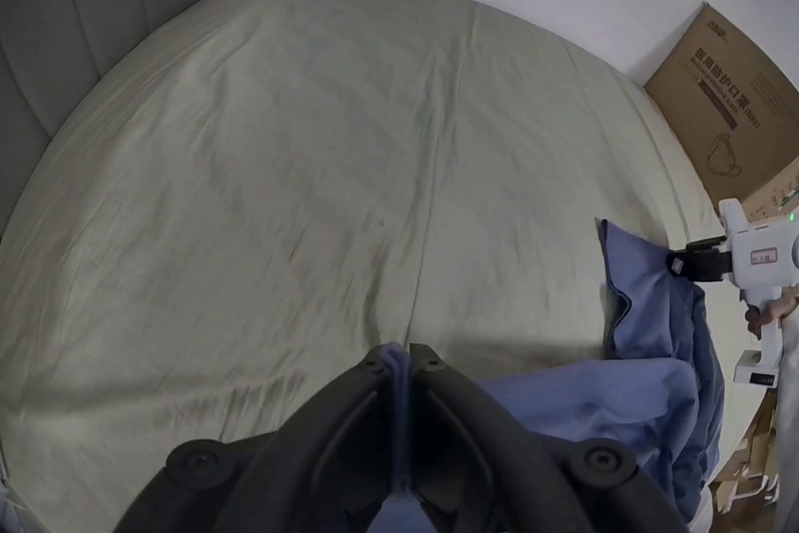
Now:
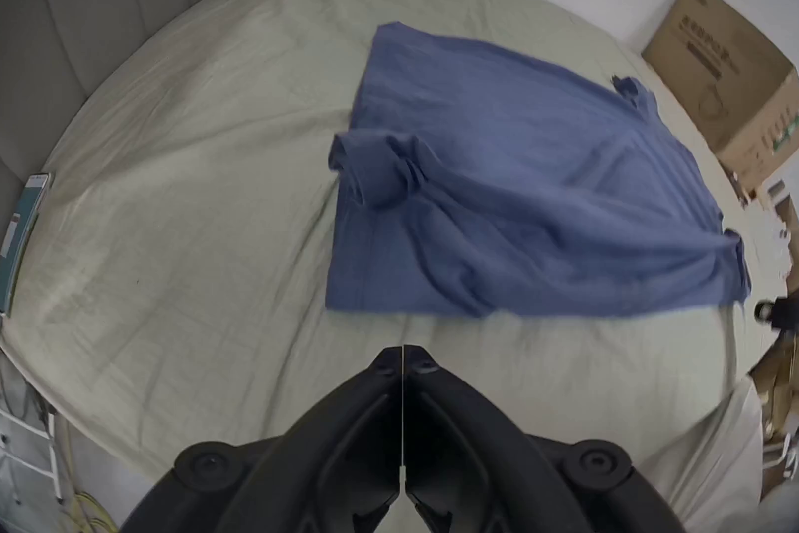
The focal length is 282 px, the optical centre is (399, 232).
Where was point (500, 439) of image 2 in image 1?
on the gripper
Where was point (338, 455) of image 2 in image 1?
on the gripper
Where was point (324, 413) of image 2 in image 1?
on the gripper
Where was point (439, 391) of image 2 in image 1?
on the gripper
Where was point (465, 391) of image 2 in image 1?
on the gripper
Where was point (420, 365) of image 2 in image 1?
on the gripper
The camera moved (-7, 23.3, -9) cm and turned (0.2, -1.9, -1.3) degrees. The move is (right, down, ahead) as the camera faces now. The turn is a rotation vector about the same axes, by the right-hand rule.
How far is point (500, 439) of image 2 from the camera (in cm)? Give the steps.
Match in image 1: it moves with the camera, so can't triangulate
Depth by eye ~ 5.3 cm
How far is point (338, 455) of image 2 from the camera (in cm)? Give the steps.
Match in image 1: it moves with the camera, so can't triangulate
Depth by eye ~ 5.5 cm
